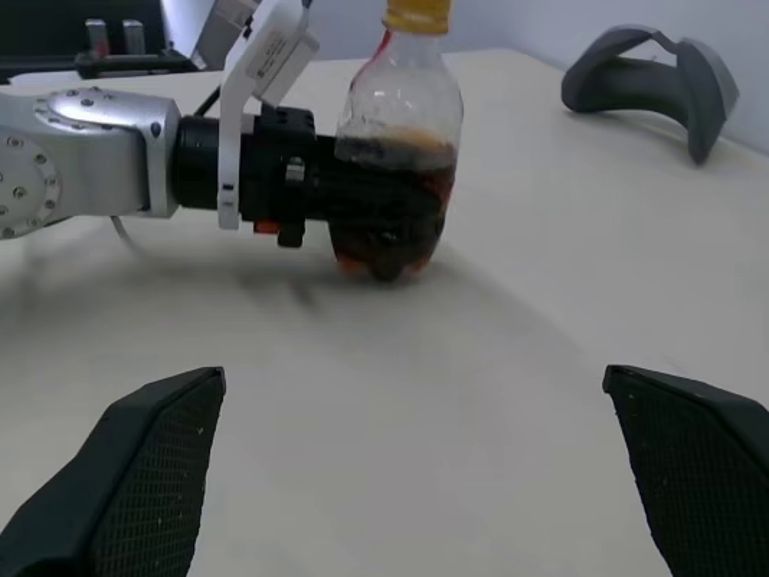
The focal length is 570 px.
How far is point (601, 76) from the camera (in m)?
0.583
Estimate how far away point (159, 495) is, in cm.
7.3
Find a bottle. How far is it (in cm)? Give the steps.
Pixel: (399, 125)
Opposite edges: (339, 122), (458, 139)
Size in pixels = sqrt((458 - 339)^2 + (139 - 122)^2) = 120 px
True size: about 6.4 cm
Depth = focal length * true size / size in pixels = 570 * 6.4 / 120 = 30.4 cm
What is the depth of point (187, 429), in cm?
8.4
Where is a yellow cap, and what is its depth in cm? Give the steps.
Pixel: (418, 7)
Opposite edges: (388, 10), (450, 10)
Size in pixels = 450 - 388 = 62 px
True size: about 3.1 cm
Depth = focal length * true size / size in pixels = 570 * 3.1 / 62 = 28.5 cm
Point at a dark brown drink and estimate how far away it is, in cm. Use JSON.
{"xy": [386, 252], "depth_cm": 32.5}
